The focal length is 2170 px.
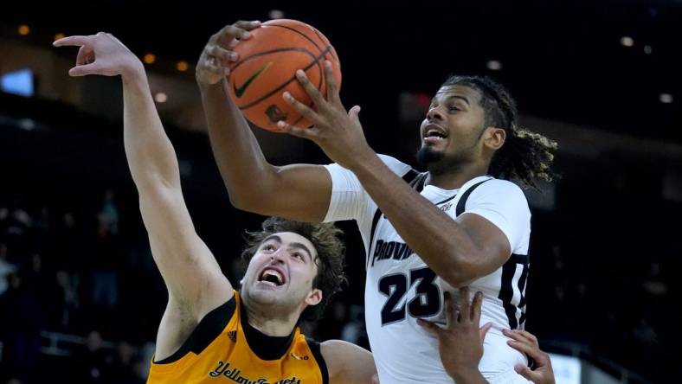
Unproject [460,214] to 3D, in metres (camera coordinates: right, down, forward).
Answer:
(0.43, 0.08, 7.72)

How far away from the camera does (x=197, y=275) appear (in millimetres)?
10086

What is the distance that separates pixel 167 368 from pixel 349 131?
3.45m

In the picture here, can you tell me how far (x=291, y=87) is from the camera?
279 inches

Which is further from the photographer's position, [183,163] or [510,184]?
[183,163]

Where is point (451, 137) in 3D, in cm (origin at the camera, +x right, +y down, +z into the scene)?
(42, -21, 826)

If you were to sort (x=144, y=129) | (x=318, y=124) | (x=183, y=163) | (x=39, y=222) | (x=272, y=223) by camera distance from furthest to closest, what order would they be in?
1. (x=183, y=163)
2. (x=39, y=222)
3. (x=272, y=223)
4. (x=144, y=129)
5. (x=318, y=124)

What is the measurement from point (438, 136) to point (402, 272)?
2.14 feet

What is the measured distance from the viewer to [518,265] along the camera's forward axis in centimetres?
795

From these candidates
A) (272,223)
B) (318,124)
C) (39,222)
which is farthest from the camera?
(39,222)

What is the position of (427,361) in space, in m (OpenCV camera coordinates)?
(0.31, 0.61, 7.76)

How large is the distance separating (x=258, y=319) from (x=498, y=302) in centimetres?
305

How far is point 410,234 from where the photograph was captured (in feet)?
22.6

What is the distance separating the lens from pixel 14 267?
24.5 m

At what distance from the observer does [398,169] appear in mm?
8539

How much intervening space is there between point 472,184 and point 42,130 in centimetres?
2331

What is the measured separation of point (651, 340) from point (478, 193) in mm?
23011

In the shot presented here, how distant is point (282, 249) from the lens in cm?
1109

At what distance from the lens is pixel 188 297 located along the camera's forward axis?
33.2 feet

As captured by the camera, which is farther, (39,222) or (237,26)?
(39,222)

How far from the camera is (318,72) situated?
7.23 metres

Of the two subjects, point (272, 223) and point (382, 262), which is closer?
point (382, 262)

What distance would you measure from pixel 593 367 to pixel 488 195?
1918 centimetres
